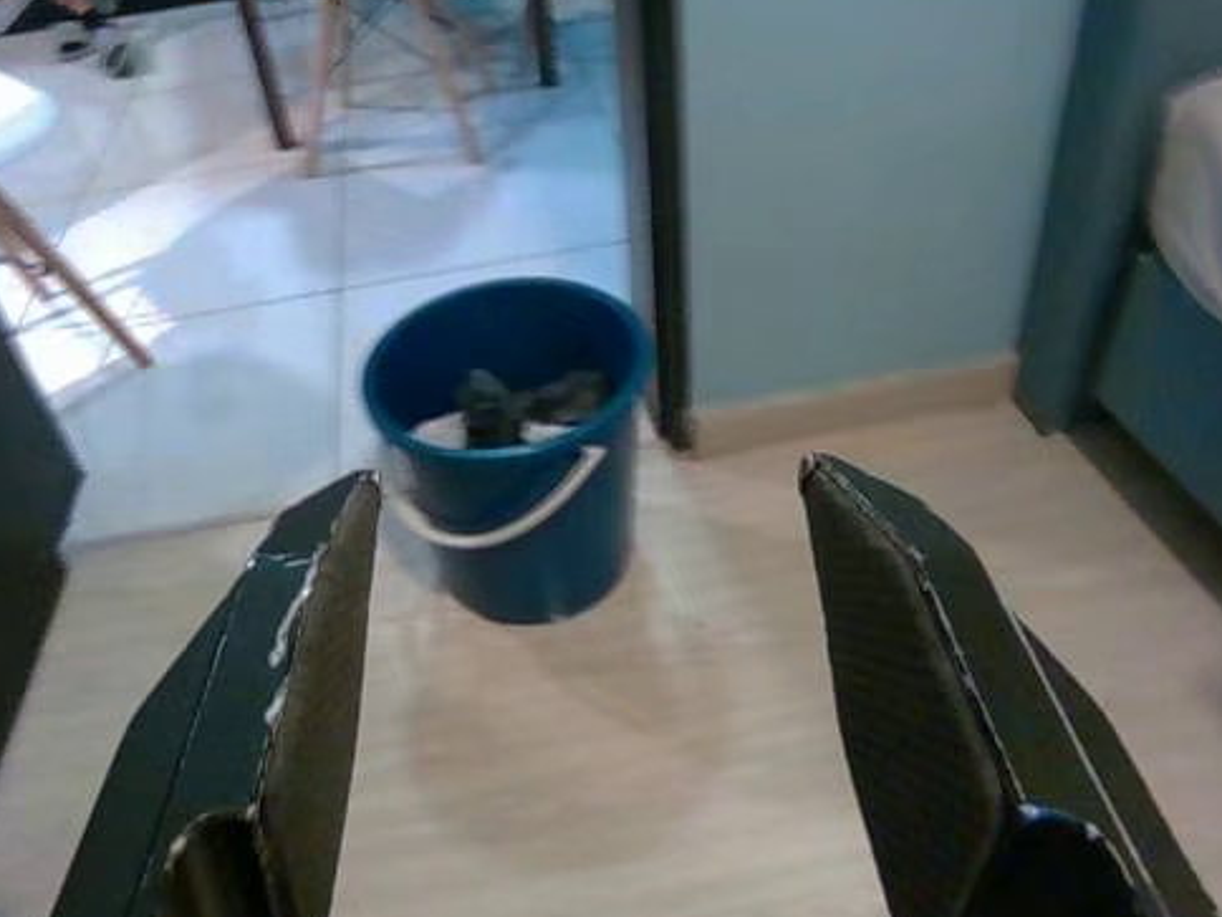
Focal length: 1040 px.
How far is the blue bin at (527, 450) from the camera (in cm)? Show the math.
True size ≈ 23.5 cm
Edges: (383, 435), (634, 462)
Size in pixels = √((634 − 383)² + (462 − 435)²) = 252 px
Depth = focal length × true size ÷ size in pixels = 1040 × 23.5 ÷ 252 = 97.0 cm
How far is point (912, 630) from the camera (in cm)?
8.2
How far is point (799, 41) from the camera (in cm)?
94.1
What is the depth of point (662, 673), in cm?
95.7
